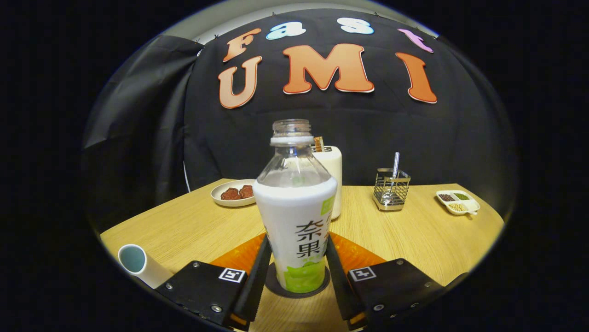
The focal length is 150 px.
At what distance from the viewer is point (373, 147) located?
491mm

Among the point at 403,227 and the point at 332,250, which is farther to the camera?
the point at 403,227

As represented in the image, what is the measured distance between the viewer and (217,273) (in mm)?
53

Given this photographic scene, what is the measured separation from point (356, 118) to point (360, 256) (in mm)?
524

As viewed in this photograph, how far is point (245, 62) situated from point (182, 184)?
0.866 meters

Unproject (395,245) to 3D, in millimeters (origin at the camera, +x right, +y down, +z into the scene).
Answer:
(171, 146, 193)

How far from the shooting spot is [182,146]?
0.720m

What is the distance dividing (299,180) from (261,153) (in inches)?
23.27

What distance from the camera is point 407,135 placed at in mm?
436

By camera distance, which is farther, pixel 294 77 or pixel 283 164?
pixel 294 77

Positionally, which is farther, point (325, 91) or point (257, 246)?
point (325, 91)

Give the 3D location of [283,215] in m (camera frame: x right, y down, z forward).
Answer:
(-0.008, 0.027, 0.077)

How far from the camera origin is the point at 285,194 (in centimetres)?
7.4

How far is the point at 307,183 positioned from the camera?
0.077 m

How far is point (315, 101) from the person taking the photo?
51.3 cm

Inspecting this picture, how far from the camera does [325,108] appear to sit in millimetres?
508

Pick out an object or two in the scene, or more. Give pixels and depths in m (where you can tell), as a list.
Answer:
- metal utensil [395, 165]
- uncapped clear bottle [294, 216]
- dark round coaster [302, 295]
- white cup [134, 262]
- orange mat [239, 256]: 0.083 m
- white canister [333, 166]

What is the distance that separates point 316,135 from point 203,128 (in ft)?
2.154
